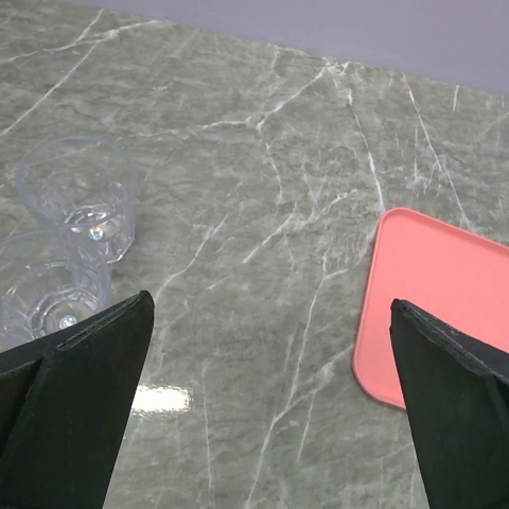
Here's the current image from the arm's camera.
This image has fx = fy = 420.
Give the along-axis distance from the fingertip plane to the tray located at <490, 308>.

Around 16.8 centimetres forward.

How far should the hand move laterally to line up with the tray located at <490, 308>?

For the tray located at <490, 308>: 22.8 centimetres to the right.

